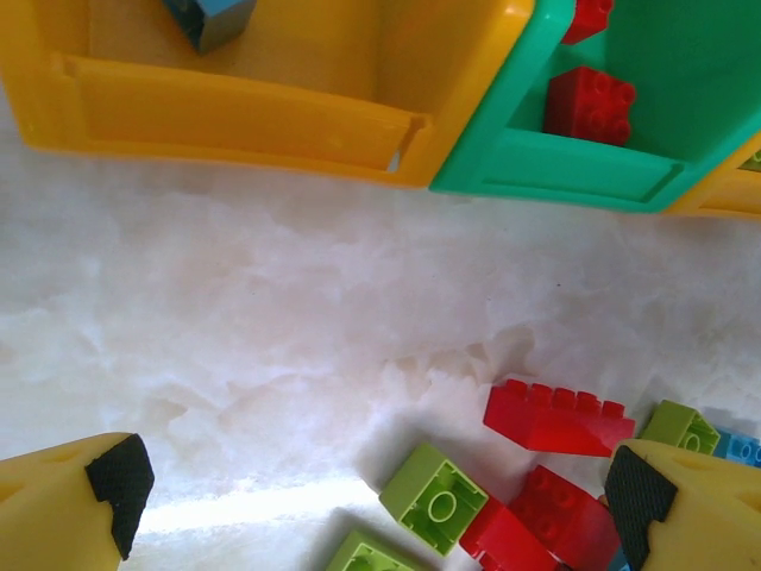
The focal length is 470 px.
the on-screen vertical direction for getting the blue plastic brick located at (209, 23) to the light green lego located at (429, 496) is down
Pushing the small red lego located at (561, 421) to the blue plastic brick located at (209, 23) moves it, in depth from the camera, closer
direction to move the small red lego located at (561, 421) to reach the light green lego located at (429, 496), left or right: left
The blue plastic brick located at (209, 23), when compared with the small red lego located at (561, 421) in the photo, sits on the left.
Toward the small red lego located at (561, 421), the blue plastic brick located at (209, 23) must move in the image in this vertical direction: down.
